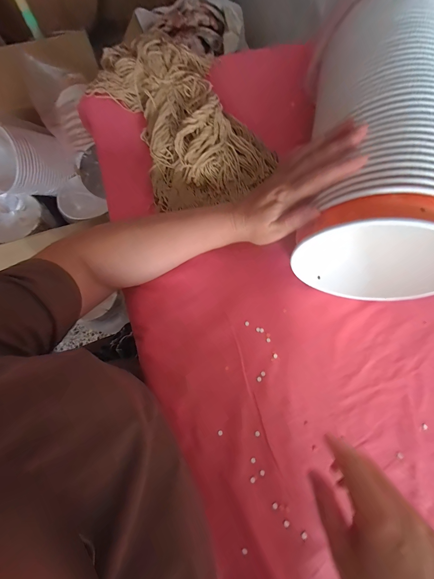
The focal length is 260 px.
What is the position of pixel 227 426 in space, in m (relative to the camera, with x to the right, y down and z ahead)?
(0.013, 0.160, 0.298)

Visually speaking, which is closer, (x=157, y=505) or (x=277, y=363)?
(x=157, y=505)

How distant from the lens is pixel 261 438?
0.296m

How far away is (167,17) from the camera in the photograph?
849 millimetres

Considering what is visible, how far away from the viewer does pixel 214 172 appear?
0.361 meters

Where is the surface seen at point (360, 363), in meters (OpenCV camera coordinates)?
(0.183, 0.095, 0.325)

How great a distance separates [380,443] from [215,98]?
1.644ft

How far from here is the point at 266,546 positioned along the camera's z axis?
268 millimetres

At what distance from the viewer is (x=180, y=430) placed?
0.948 ft

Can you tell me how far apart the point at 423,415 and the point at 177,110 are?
1.718 ft

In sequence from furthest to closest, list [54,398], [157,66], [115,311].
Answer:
[115,311] → [157,66] → [54,398]

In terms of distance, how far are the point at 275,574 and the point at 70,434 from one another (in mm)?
260

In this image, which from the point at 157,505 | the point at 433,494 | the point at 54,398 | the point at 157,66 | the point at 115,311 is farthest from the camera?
the point at 115,311

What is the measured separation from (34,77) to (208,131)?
84.9 centimetres

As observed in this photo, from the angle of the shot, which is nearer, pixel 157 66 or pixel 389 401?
pixel 389 401

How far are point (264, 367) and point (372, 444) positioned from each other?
14.8 centimetres

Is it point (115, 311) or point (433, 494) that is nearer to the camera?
point (433, 494)

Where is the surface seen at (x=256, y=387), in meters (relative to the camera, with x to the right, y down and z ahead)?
(0.048, 0.119, 0.312)

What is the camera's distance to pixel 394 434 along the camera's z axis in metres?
0.301

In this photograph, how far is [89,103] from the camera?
45.0cm

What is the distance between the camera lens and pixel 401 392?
0.314 meters

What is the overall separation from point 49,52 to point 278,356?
1.263 m

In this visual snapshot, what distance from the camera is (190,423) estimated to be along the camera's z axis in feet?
0.961
